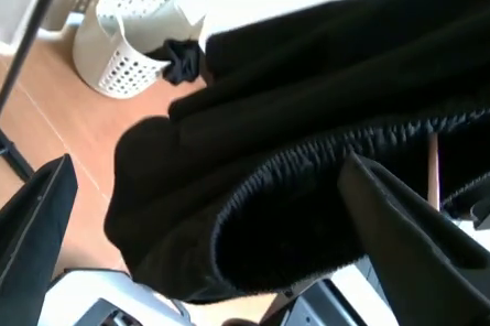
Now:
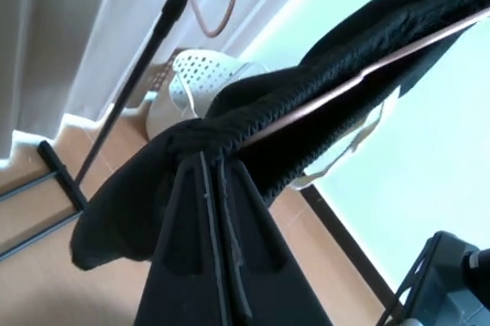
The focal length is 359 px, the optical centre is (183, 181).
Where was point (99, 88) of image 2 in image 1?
[11, 5]
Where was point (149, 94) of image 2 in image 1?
[72, 16]
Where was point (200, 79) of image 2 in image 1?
[133, 3]
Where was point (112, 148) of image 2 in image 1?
[33, 76]
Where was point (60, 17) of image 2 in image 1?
out of view
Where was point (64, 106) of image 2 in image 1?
out of view
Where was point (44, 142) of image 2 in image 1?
out of view
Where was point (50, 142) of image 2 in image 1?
out of view
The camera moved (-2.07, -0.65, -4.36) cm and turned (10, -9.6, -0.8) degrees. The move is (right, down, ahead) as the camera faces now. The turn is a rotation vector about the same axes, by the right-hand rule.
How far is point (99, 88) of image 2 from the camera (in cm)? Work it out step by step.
Same point in image 1: (11, 5)
Lens distortion: small
Corrected for the turn = (11, 5) rotated by (-10, 9.6, 0.8) degrees = (90, 83)
Parallax in x = 90 - 99 = -9 px, too small to triangulate
Estimated depth ≈ 112.8 cm
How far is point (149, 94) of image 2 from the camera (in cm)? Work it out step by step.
Same point in image 1: (72, 16)
Lens distortion: small
Corrected for the turn = (72, 16) rotated by (-10, 9.6, 0.8) degrees = (142, 90)
Parallax in x = 142 - 149 = -7 px, too small to triangulate
Estimated depth ≈ 147.9 cm
